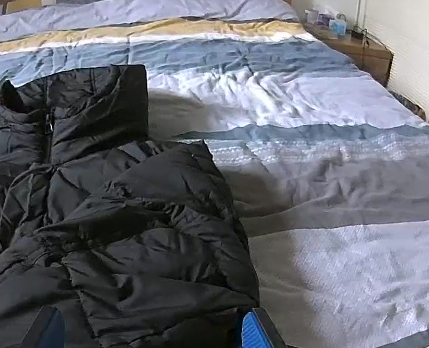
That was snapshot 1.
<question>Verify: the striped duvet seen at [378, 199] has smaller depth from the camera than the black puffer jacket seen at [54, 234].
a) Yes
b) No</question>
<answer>b) No</answer>
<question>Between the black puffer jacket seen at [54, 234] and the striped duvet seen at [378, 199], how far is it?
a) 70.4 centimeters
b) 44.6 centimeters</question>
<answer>b) 44.6 centimeters</answer>
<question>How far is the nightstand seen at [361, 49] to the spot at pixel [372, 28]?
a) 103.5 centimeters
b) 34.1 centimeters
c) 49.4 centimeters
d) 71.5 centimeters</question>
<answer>b) 34.1 centimeters</answer>
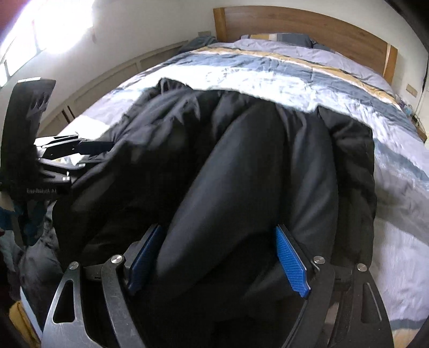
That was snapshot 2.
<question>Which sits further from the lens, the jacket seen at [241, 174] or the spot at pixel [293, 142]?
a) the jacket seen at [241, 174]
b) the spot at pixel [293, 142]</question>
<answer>b) the spot at pixel [293, 142]</answer>
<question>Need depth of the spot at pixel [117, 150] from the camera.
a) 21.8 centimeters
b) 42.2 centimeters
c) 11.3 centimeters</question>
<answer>c) 11.3 centimeters</answer>
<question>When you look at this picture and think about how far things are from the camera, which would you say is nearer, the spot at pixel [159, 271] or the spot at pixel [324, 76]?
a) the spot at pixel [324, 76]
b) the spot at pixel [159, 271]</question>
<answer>b) the spot at pixel [159, 271]</answer>
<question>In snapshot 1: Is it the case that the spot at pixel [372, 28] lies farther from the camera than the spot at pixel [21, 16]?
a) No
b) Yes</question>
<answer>b) Yes</answer>
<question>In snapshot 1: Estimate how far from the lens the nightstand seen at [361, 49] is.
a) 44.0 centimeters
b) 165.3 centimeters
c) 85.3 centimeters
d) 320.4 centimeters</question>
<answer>b) 165.3 centimeters</answer>
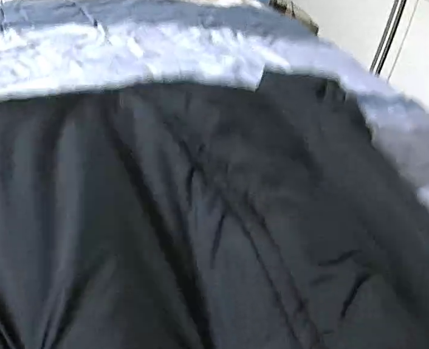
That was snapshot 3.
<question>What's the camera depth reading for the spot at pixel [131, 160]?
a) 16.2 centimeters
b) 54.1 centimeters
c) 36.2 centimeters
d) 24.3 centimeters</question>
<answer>a) 16.2 centimeters</answer>
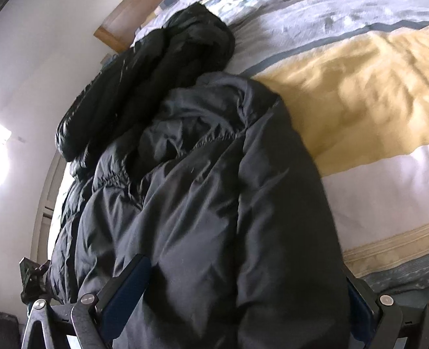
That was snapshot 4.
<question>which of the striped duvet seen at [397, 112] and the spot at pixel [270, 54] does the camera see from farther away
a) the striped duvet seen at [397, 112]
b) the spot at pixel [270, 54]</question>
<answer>b) the spot at pixel [270, 54]</answer>
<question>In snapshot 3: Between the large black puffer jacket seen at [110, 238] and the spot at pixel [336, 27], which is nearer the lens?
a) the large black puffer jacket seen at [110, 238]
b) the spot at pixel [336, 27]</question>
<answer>a) the large black puffer jacket seen at [110, 238]</answer>
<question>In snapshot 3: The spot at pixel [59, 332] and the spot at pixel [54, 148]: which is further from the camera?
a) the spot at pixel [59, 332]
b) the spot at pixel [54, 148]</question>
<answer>b) the spot at pixel [54, 148]</answer>
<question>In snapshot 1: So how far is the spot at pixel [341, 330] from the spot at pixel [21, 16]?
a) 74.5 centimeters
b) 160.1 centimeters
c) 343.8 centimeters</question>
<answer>b) 160.1 centimeters</answer>
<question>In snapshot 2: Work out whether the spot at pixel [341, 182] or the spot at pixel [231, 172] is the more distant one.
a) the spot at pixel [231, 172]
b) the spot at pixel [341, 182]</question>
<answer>b) the spot at pixel [341, 182]</answer>
